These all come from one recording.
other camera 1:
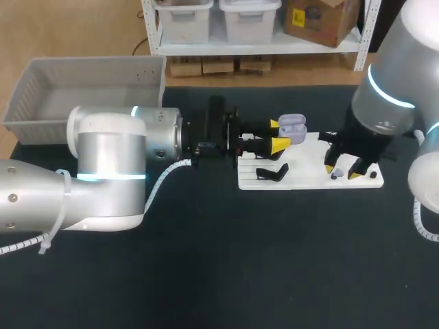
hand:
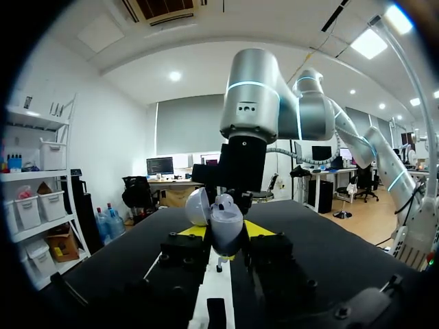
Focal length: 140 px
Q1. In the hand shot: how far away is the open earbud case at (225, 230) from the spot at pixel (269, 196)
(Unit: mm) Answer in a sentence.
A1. The spot at pixel (269, 196) and the open earbud case at (225, 230) sit about 1632 mm from each other.

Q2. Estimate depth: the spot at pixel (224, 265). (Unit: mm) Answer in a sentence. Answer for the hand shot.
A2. The estimated depth of the spot at pixel (224, 265) from the camera is 234 mm.

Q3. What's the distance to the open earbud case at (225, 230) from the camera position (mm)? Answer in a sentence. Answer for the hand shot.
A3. The open earbud case at (225, 230) has a depth from the camera of 98 mm.

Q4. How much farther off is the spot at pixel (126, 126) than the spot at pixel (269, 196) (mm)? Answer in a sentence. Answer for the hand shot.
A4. The spot at pixel (126, 126) sits deeper in the scene than the spot at pixel (269, 196), by 572 mm.

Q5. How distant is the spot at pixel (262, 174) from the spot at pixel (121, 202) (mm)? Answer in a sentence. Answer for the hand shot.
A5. As the crow flies, the spot at pixel (121, 202) to the spot at pixel (262, 174) is 2704 mm.

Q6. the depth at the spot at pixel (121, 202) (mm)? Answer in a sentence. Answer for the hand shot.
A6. The estimated depth of the spot at pixel (121, 202) from the camera is 2011 mm.

